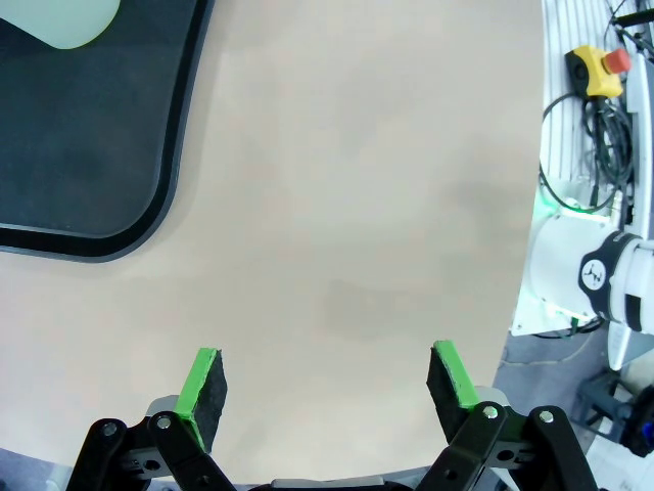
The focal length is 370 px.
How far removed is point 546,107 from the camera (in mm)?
451

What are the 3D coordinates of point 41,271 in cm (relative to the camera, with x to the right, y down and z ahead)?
(-20.3, 1.4, 20.8)

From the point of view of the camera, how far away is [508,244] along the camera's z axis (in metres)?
0.306

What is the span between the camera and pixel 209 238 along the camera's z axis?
0.239 meters

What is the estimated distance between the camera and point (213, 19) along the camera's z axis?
21.0 cm

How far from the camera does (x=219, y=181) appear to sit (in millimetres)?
233

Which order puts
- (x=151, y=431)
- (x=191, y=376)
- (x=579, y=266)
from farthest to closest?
(x=579, y=266)
(x=191, y=376)
(x=151, y=431)

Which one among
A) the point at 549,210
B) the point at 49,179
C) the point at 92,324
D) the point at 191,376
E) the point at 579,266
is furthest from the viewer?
the point at 549,210

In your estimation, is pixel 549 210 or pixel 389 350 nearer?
pixel 389 350

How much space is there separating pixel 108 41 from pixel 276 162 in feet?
0.488

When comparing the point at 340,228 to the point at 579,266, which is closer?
the point at 340,228

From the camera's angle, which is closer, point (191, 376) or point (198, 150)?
point (191, 376)

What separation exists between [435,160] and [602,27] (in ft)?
2.012

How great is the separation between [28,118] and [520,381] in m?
1.697

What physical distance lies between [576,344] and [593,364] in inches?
11.60

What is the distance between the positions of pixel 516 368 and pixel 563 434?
1.516 meters

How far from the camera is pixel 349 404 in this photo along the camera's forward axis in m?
0.292

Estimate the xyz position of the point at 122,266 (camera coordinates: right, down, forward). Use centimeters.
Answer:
(-13.8, 1.0, 22.5)

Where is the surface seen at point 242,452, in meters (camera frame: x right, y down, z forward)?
(-0.070, 0.169, 0.276)

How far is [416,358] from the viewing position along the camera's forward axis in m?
0.301

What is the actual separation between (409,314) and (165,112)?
0.235 metres

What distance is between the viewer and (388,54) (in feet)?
0.808

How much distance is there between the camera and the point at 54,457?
231mm
